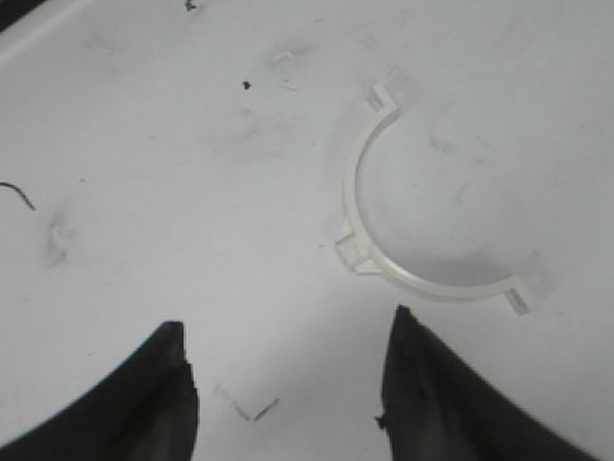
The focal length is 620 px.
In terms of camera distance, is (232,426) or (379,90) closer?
(232,426)

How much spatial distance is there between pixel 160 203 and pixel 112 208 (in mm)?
28

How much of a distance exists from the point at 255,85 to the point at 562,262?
0.200 metres

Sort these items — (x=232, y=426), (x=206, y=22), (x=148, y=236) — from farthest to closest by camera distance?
(x=206, y=22)
(x=148, y=236)
(x=232, y=426)

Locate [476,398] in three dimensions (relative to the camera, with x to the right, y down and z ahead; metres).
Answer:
(0.024, 0.024, 0.090)

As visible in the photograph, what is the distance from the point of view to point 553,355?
0.331 meters

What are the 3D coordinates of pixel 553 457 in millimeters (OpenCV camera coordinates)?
(29, 27, 75)

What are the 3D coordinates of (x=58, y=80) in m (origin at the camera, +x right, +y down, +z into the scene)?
(-0.149, -0.090, 0.371)

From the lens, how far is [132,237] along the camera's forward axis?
351mm

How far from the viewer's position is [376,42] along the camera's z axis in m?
0.372

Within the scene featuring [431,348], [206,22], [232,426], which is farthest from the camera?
[206,22]

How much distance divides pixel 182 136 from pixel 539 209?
207 mm

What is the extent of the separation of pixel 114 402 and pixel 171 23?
0.331 metres

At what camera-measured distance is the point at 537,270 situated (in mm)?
341

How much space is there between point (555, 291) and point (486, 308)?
0.123 ft

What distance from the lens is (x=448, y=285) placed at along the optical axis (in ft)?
1.113

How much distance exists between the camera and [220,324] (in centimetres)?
34.0

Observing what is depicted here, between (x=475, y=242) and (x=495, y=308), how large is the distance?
0.037 meters

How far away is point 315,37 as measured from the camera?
0.373m

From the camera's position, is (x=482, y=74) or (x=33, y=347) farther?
(x=482, y=74)

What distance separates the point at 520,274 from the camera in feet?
1.118

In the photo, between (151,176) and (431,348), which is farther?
(151,176)

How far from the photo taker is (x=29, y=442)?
2.99 inches
